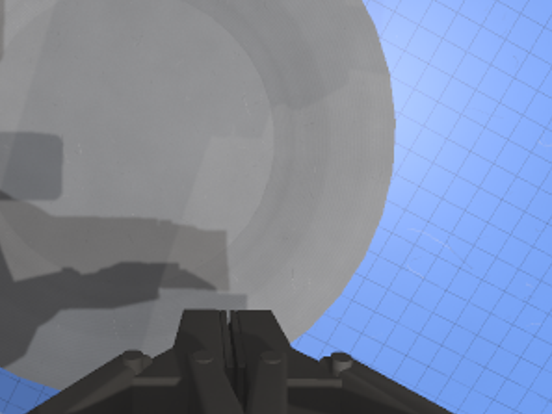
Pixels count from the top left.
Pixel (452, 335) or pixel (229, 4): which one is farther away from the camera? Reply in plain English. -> I'd go with pixel (452, 335).
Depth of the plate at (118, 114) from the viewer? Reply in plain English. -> The depth is 22.8 cm.
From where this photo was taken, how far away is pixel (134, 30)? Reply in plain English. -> I'd estimate 22.2 cm.
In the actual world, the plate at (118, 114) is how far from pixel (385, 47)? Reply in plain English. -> Best guess: 11.9 cm.
